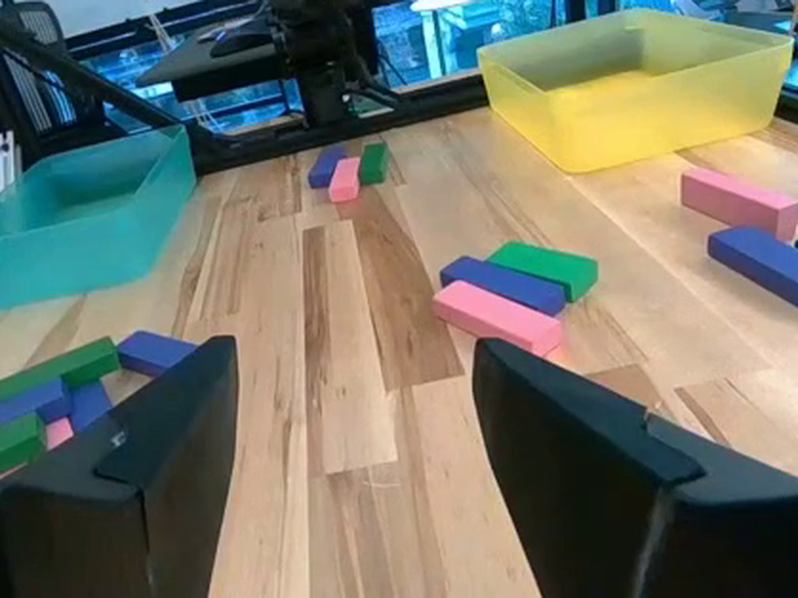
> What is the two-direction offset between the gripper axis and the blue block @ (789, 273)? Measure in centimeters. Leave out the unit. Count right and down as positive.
[23.3, 6.4]
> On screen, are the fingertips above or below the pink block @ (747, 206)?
below
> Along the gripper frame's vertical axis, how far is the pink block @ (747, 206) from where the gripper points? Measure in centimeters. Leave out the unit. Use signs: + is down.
4.7
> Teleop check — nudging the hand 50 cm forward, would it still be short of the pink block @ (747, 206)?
no
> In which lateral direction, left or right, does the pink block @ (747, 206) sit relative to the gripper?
right
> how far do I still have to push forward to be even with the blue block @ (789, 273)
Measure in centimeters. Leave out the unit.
19.8
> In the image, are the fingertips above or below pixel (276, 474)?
above
